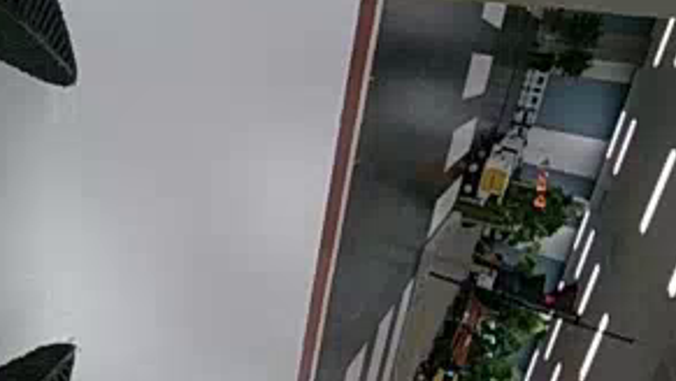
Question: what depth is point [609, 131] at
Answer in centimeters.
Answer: approx. 1146.6 cm

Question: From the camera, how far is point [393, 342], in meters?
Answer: approx. 6.287 m

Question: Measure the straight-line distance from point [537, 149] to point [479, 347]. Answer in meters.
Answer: approx. 4.553 m

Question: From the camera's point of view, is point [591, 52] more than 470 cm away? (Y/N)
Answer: Y

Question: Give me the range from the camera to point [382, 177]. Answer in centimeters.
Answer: approx. 394.4 cm

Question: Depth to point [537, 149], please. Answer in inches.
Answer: approx. 464.8 in

